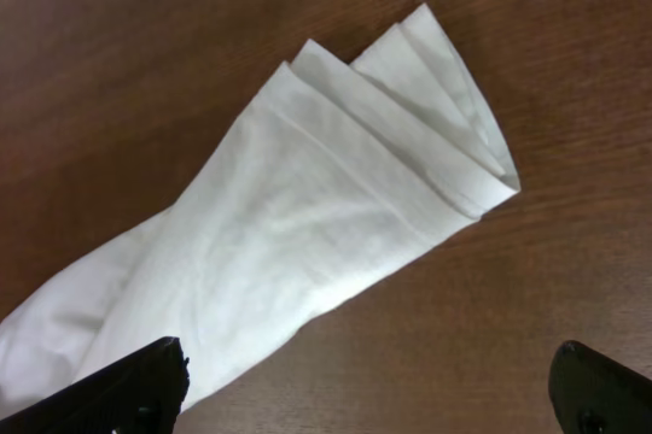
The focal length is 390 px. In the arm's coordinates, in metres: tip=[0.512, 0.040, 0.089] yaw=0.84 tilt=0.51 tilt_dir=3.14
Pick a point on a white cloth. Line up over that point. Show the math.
White cloth: at (360, 164)
Going straight down, the gripper lands at: (440, 279)
Error right in the image ≈ -0.038 m
Error up in the image ≈ 0.053 m
Image right, in the arm's axes = (cos(yaw), sin(yaw)) = (cos(0.84), sin(0.84)) = (0.667, 0.745)
Image up, in the arm's axes = (-sin(yaw), cos(yaw)) = (-0.745, 0.667)
Move = error right × image right + error up × image up = -0.038 × (0.667, 0.745) + 0.053 × (-0.745, 0.667) = (-0.065, 0.007) m
Target = tip + move = (0.512, 0.040) + (-0.065, 0.007) = (0.447, 0.047) m
Length of the move = √((-0.065)² + 0.007²) = 0.065 m
Already lined up (within 0.02 m)? 0.065 ≥ 0.02, so no
